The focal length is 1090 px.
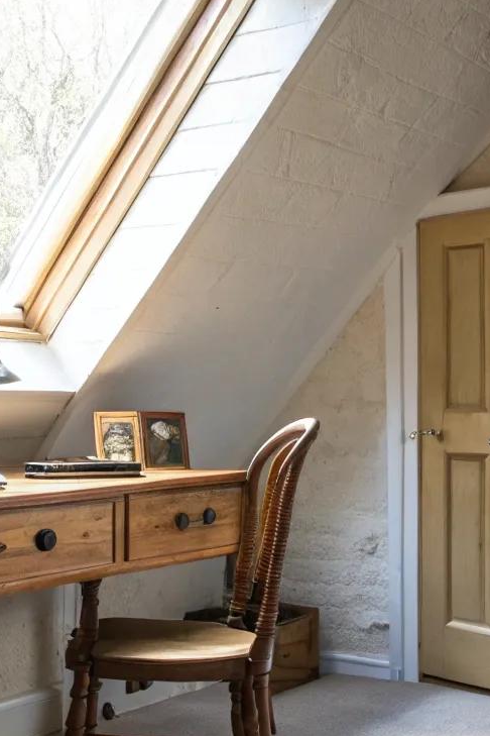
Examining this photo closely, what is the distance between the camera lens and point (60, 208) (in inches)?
125

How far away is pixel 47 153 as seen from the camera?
310cm

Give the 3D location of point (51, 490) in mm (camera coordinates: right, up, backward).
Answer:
(-427, -272, -2459)

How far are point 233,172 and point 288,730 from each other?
167 cm

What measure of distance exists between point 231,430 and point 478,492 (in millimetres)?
936

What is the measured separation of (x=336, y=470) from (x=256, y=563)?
1381 mm

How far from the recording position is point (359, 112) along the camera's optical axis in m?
3.20

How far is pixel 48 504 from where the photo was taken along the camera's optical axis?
2.44 metres

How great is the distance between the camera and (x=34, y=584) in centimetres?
240

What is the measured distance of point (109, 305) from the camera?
320 centimetres

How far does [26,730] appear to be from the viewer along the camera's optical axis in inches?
129

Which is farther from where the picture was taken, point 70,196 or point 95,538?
point 70,196

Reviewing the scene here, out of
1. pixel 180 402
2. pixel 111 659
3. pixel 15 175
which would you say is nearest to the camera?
pixel 111 659

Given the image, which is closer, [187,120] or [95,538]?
[95,538]

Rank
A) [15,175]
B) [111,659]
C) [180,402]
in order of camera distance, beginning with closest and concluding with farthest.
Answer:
[111,659]
[15,175]
[180,402]

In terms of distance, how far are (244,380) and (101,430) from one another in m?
0.82

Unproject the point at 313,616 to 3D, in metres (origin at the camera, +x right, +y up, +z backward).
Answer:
(0.25, -0.90, -3.93)

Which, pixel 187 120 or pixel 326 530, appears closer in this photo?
pixel 187 120

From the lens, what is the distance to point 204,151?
3046 millimetres

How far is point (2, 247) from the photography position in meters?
3.15

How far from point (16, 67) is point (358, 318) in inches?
63.5

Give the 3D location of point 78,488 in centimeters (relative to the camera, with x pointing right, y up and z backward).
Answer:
(-38, -27, -252)

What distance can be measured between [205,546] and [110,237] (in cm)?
94
